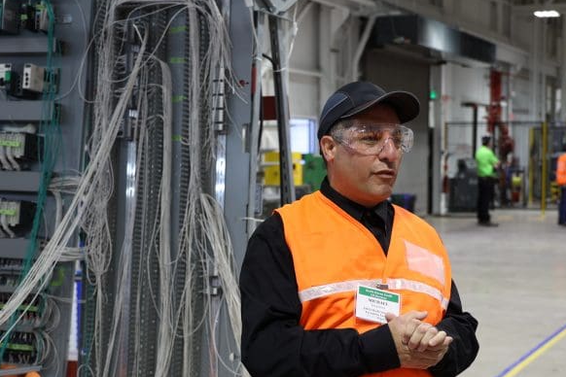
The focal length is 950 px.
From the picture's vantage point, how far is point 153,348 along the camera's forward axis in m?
3.99

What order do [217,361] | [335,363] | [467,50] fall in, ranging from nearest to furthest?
[335,363], [217,361], [467,50]

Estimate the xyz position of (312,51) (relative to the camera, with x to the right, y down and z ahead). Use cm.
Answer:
(56, -257, 1804)

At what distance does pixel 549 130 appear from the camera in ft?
81.1

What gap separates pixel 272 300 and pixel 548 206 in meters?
24.7

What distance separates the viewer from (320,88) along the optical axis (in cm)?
1797

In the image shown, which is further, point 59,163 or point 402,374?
point 59,163

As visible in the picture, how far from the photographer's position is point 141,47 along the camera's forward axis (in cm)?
400

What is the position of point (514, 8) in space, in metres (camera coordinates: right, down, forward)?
(6.26, -4.87, 25.62)

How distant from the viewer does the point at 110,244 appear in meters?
4.03

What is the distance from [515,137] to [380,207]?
90.9 ft

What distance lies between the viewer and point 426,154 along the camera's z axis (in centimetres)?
2217

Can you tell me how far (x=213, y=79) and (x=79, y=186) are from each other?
0.72 m

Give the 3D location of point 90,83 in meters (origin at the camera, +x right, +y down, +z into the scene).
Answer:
(-0.81, -0.44, 4.13)

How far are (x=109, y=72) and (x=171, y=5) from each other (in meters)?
0.38

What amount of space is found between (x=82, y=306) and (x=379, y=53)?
16565mm

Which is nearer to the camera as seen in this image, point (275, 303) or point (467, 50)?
point (275, 303)

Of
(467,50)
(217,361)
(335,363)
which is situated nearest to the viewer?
(335,363)

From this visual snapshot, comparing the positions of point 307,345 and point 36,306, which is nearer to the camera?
point 307,345

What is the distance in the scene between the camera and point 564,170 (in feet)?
62.4

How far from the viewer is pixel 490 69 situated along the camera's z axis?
1043 inches

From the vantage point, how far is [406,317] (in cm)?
196

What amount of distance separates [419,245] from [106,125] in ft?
6.91
